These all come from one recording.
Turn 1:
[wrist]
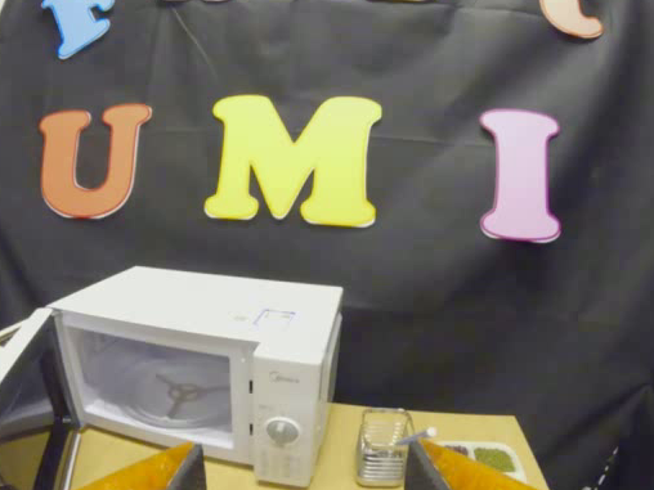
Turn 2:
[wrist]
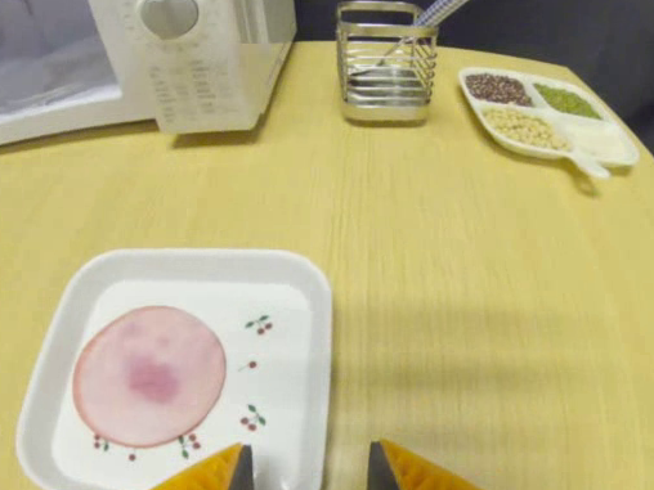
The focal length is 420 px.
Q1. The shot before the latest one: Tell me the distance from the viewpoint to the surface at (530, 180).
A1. The depth is 80 cm.

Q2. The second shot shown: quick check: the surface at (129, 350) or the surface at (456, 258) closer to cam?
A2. The surface at (129, 350) is closest.

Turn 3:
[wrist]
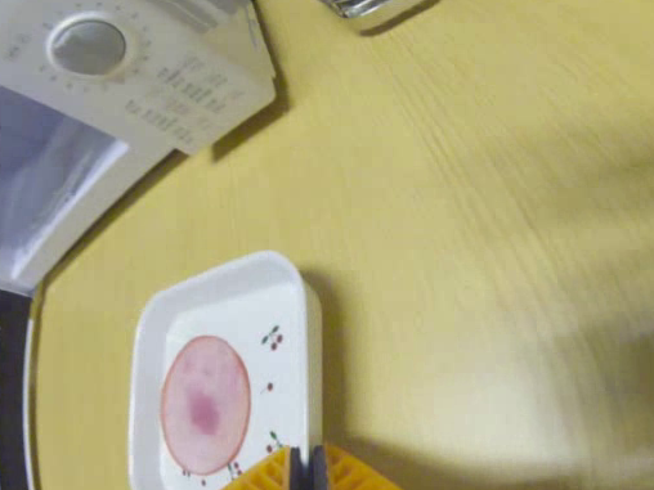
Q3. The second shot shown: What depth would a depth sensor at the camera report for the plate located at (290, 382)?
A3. Its depth is about 18 cm.

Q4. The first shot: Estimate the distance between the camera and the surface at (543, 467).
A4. Maybe 84 cm.

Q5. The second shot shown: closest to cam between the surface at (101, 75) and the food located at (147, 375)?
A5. Looks like the food located at (147, 375).

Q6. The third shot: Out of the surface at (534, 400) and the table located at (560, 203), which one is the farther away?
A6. The table located at (560, 203).

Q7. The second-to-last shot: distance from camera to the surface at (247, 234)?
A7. Around 25 cm.

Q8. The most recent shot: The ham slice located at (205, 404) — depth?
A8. It's 20 cm away.

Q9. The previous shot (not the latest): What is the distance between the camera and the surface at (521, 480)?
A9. 14 cm, roughly.

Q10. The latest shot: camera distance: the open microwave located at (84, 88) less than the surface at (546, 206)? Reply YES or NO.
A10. NO

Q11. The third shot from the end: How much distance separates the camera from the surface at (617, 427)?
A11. Roughly 79 cm.

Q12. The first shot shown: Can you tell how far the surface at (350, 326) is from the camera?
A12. I'd estimate 87 cm.

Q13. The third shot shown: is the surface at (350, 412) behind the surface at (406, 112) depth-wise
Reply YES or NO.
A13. NO

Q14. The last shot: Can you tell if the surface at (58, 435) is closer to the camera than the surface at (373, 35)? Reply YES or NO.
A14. NO

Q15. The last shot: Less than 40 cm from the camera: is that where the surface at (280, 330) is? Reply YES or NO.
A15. YES

